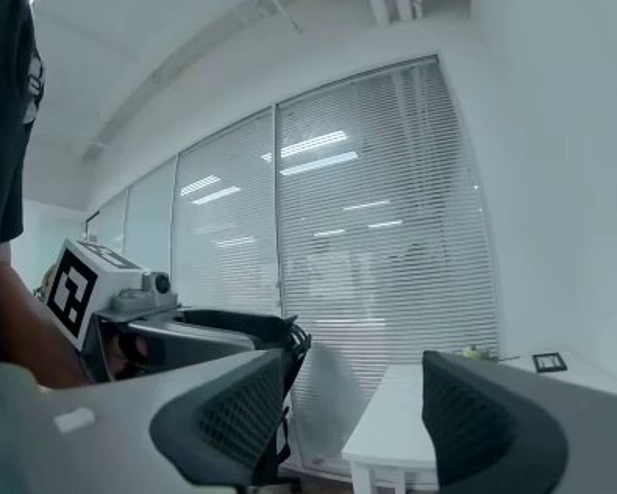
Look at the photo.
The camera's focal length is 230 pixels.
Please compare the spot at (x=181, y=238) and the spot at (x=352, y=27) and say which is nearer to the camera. the spot at (x=352, y=27)
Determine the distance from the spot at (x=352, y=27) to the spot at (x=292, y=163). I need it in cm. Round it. 113 cm
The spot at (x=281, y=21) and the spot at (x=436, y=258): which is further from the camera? the spot at (x=281, y=21)
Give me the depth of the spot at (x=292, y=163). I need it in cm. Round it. 142 cm
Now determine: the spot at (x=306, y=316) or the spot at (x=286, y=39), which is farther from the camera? the spot at (x=286, y=39)
